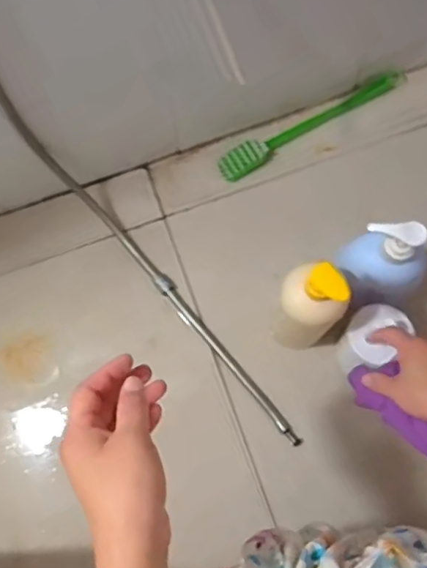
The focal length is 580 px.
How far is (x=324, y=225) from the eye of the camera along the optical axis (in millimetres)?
941

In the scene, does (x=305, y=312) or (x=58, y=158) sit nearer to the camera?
(x=305, y=312)

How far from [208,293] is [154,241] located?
0.402 feet

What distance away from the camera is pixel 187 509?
0.851 meters

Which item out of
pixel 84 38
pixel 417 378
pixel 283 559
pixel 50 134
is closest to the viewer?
pixel 283 559

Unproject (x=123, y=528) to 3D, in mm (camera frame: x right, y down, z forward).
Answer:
(-54, 146, 338)

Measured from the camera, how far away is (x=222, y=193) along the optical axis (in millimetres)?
955

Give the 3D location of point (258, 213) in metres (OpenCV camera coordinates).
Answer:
(0.073, -0.115, 0.950)

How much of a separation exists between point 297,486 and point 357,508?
93 mm

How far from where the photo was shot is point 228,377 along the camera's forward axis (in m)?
0.879

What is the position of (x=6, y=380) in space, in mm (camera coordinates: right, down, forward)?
(-321, 150, 880)

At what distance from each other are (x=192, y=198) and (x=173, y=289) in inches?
6.21

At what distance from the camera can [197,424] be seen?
0.878 metres

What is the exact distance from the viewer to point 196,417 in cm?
87.9

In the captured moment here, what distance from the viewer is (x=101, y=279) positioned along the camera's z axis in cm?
91.3

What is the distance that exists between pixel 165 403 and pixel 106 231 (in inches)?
11.32

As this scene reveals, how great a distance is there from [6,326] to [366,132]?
674mm

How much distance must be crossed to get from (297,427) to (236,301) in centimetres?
21.4

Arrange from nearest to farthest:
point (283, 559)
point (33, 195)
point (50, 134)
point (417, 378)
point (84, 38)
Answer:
point (283, 559), point (417, 378), point (84, 38), point (50, 134), point (33, 195)

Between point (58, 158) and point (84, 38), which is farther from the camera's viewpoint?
point (58, 158)

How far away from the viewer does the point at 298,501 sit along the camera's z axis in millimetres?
831

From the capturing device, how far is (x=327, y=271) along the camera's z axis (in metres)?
0.628

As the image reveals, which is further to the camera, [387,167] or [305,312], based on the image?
[387,167]
